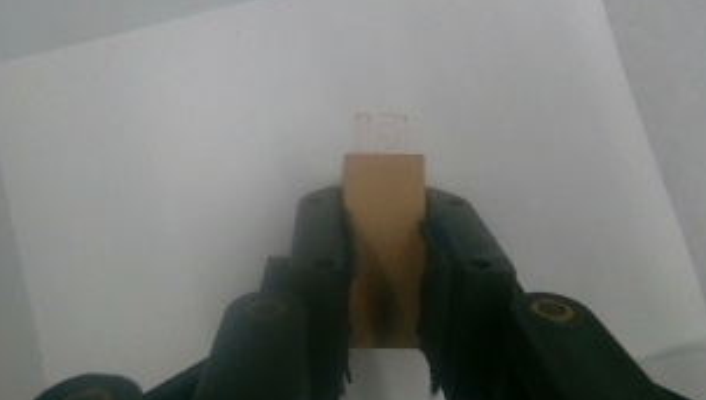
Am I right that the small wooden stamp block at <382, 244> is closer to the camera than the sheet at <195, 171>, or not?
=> yep
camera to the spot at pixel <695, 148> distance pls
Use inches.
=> The distance between the lens and the spot at pixel <695, 148> is 4.8 inches.
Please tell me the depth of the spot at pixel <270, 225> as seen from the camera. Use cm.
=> The spot at pixel <270, 225> has a depth from the camera of 11.4 centimeters.
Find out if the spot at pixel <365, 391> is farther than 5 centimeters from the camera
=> yep
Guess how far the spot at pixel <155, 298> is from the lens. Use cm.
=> The z-distance from the camera to the spot at pixel <155, 298> is 11.0 centimeters.
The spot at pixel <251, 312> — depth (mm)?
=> The distance from the camera to the spot at pixel <251, 312> is 70 millimeters.
